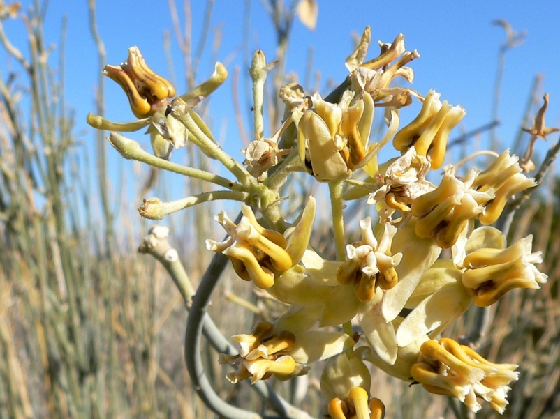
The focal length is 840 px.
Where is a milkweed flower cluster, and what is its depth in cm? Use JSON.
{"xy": [382, 255], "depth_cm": 10.0}
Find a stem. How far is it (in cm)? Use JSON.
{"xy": [160, 163], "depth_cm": 9.9}
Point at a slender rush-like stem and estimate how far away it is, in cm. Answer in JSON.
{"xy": [268, 393], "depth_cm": 12.0}
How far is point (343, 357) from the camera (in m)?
0.11
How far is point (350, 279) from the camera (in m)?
0.10
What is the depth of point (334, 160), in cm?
10.0
